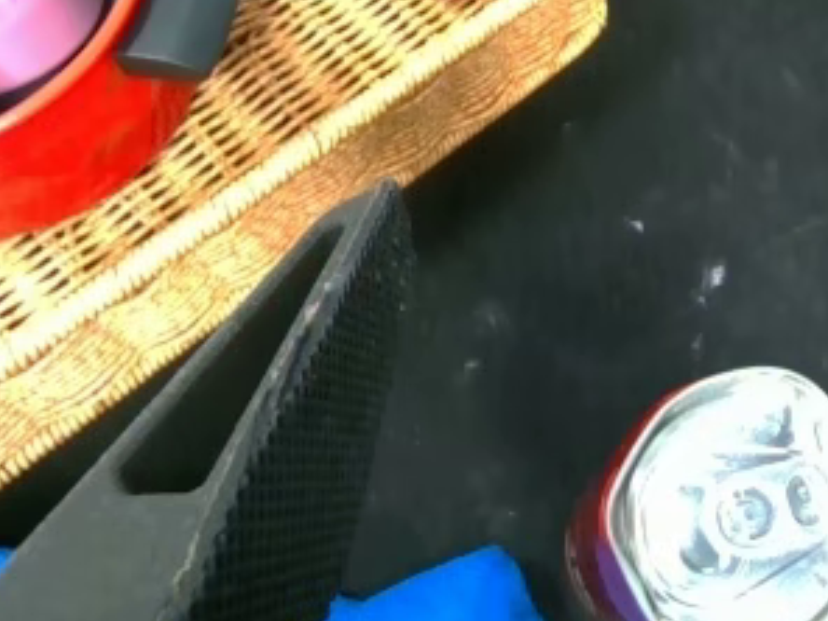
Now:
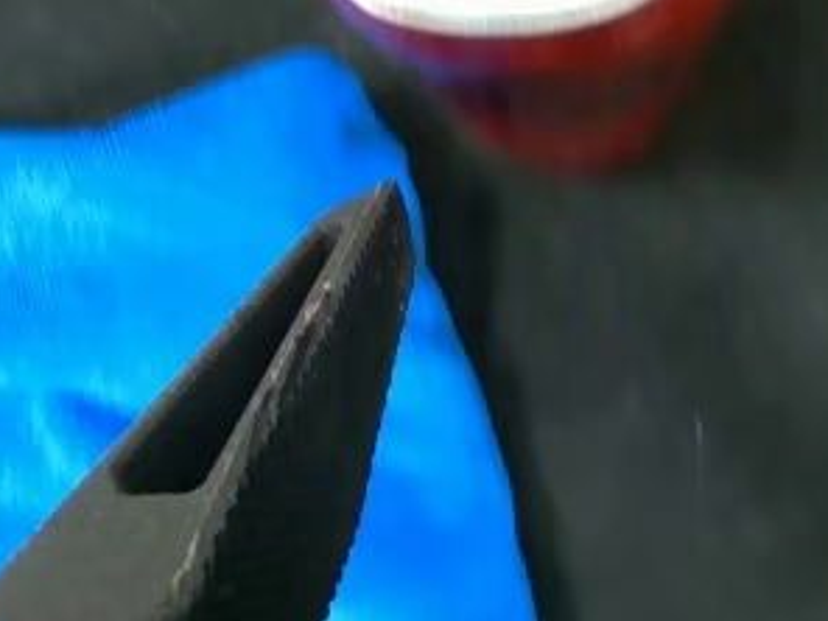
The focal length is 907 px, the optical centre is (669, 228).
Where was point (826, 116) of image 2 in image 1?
out of view
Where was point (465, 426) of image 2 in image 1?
out of view
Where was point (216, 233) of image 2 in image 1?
out of view
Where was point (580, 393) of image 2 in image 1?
out of view
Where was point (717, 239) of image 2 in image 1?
out of view
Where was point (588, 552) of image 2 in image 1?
out of view
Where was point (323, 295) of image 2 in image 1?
on the gripper
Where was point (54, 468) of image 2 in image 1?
out of view
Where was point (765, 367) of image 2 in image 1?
out of view
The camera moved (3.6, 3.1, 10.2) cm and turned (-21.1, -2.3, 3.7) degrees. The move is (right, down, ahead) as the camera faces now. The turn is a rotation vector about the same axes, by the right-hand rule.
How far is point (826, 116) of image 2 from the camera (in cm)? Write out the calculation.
Same point in image 1: out of view, so can't triangulate
Depth ≈ 22.8 cm
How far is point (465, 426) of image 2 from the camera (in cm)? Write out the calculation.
Same point in image 1: out of view, so can't triangulate
Depth ≈ 19.9 cm
